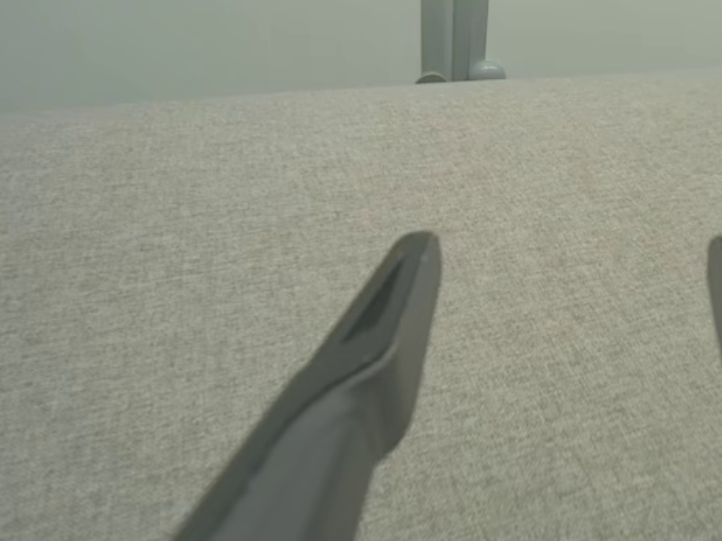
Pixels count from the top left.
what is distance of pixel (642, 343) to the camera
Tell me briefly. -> Roughly 0.186 meters.
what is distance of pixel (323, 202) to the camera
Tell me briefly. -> Roughly 0.254 meters.
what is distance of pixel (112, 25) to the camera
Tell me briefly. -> Roughly 0.603 meters.
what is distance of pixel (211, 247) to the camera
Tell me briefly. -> Roughly 0.236 meters.
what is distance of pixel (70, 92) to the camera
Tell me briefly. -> Roughly 0.633 meters.
